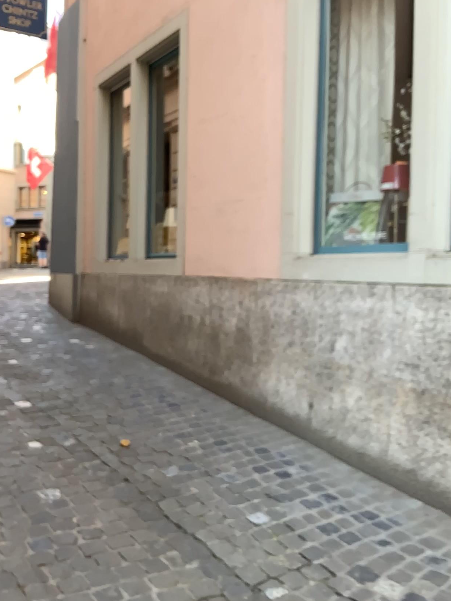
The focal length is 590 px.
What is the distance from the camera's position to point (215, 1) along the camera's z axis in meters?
4.70

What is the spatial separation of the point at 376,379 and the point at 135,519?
1462 millimetres

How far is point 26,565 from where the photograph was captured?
222 cm

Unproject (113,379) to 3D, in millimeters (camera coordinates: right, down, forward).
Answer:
(-901, 635, 4775)

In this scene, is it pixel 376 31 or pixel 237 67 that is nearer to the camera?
pixel 376 31

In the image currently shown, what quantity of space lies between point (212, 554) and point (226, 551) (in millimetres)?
62

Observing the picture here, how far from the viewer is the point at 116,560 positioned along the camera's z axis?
2.30 meters

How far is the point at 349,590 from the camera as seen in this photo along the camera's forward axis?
7.32 ft

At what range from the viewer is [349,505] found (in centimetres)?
285

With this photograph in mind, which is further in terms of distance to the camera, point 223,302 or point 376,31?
point 223,302

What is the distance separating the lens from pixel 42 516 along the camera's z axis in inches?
101

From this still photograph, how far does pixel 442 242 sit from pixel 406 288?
0.30 m

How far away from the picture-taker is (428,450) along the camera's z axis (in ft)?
9.61

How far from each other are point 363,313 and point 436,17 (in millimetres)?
1580

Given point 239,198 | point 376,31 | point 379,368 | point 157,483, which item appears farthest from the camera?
point 239,198

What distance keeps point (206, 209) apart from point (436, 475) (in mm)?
2768

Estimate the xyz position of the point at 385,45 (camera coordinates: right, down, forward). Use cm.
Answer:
(105, -168, 383)

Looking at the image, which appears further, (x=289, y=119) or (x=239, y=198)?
(x=239, y=198)

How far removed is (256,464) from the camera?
329 centimetres

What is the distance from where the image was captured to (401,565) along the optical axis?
7.83 feet

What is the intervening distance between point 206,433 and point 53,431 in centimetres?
93

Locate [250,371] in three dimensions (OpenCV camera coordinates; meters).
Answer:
(0.18, 0.51, 4.24)

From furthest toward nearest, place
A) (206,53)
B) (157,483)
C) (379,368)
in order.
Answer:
(206,53)
(379,368)
(157,483)
